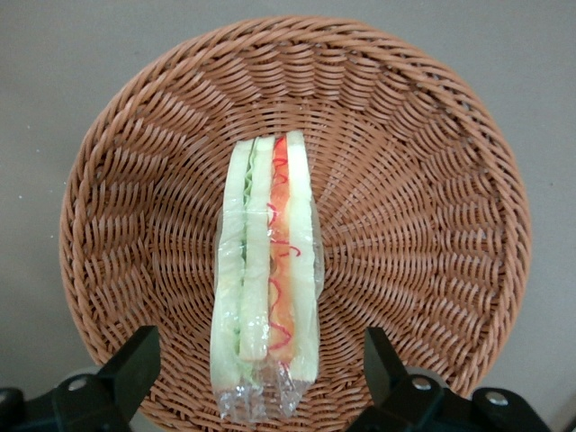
1. camera to pixel (353, 184) distance pls
24.7 centimetres
2. For this photo, is pixel (252, 407) or pixel (130, 229) closer to the camera?
Pixel (252, 407)
3. Let me know the depth of pixel (114, 179).
22.1 centimetres
4. Tell me how far into the scene pixel (97, 267) sits, measured from the camera.
22.8 centimetres
5. How far away does pixel (157, 31) sit from the point where this was shot?
24.3 centimetres
6. please estimate depth for pixel (331, 112)
24.3 centimetres
